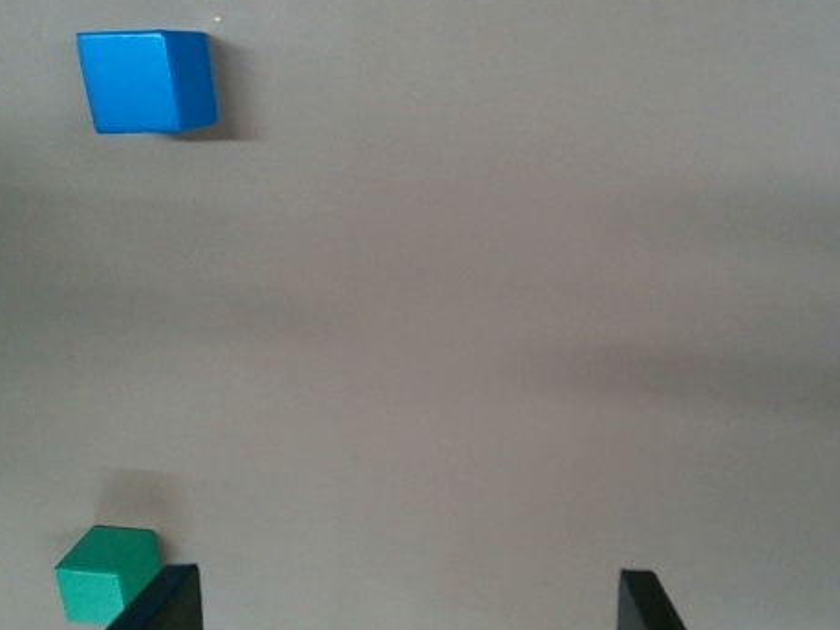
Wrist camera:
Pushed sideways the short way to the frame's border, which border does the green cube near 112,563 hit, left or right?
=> left
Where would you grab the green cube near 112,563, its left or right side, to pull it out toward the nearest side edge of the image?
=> left
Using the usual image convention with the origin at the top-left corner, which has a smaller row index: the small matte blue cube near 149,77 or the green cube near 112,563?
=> the small matte blue cube
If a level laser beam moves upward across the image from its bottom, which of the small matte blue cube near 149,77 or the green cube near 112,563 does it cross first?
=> the green cube
